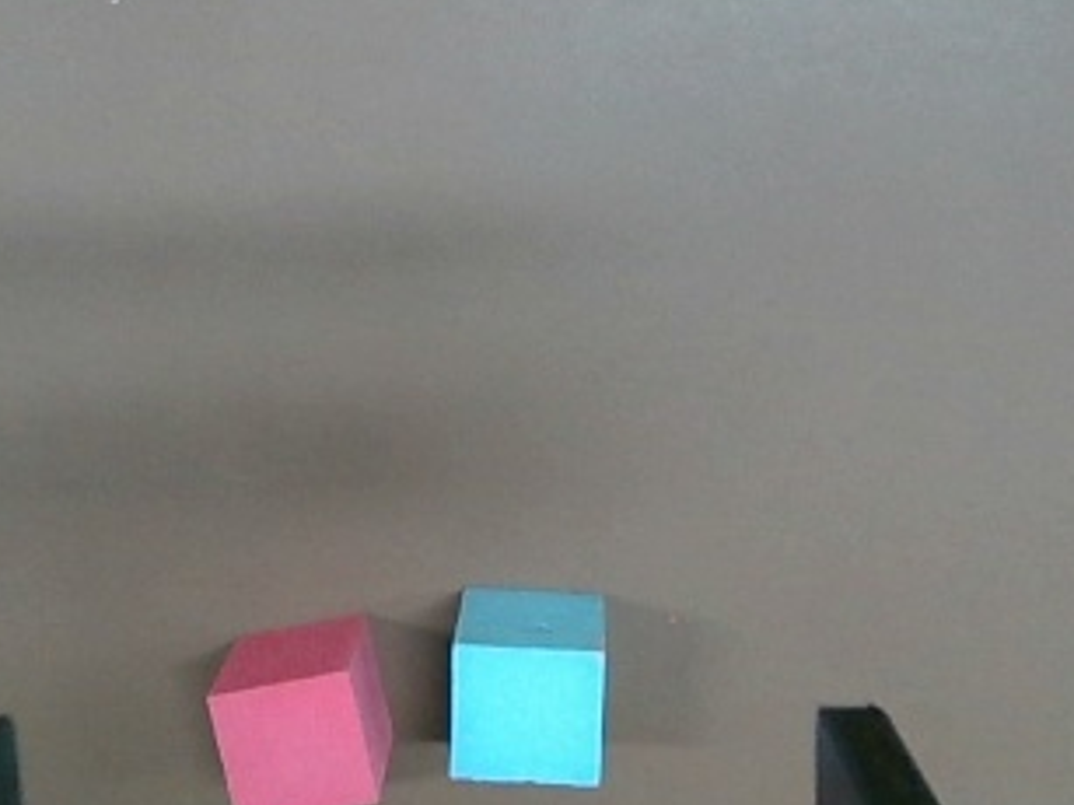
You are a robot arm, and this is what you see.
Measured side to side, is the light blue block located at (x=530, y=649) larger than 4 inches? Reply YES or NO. NO
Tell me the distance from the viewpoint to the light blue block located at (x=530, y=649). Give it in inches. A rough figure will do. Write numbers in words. twenty-one inches
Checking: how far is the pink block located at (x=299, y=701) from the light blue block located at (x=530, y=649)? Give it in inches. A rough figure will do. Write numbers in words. four inches
